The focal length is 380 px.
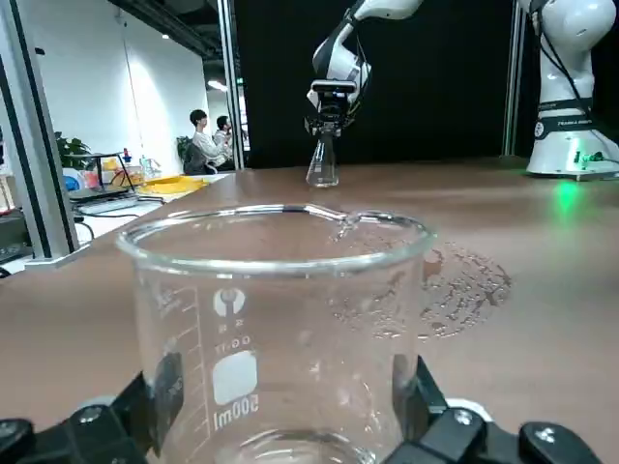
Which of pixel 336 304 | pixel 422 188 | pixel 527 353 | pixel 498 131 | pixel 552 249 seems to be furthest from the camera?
pixel 498 131

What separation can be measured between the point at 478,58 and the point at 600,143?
0.78 meters

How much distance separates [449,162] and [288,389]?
143.9 cm

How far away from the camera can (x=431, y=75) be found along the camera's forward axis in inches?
60.31

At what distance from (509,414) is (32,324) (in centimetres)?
37.6

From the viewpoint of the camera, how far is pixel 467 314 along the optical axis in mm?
299

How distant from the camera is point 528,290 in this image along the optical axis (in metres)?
0.34

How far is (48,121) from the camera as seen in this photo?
47.0cm

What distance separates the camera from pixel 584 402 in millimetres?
200

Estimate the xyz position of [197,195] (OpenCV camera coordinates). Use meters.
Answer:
(-0.308, -0.113, 1.018)

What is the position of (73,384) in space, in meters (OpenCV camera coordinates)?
(-0.155, 0.096, 0.243)

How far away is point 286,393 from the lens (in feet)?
0.41

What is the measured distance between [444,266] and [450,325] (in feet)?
0.43

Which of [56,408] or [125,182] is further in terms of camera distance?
[125,182]

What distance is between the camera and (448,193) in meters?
0.81

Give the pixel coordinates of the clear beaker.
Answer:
[276, 329]

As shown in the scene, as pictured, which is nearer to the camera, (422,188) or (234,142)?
(422,188)

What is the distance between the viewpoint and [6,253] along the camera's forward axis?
1.737ft
